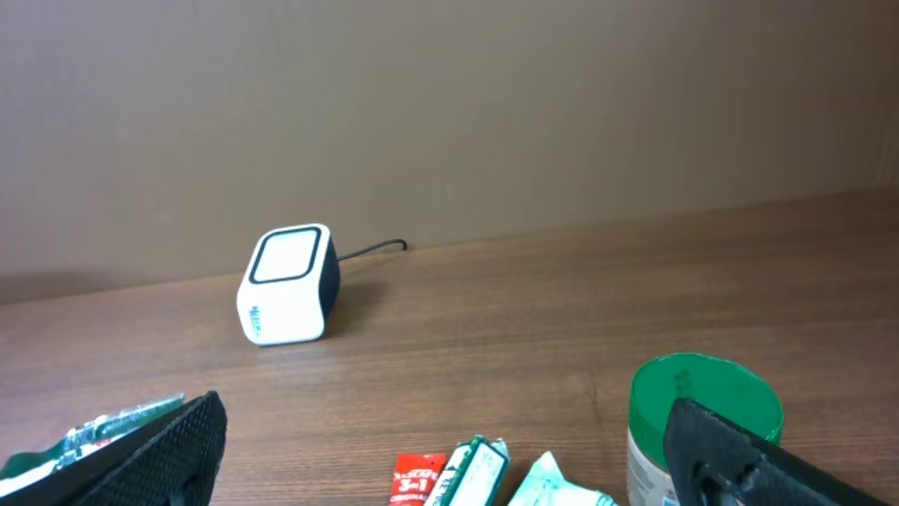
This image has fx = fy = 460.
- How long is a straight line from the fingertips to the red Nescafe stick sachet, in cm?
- 21.5 centimeters
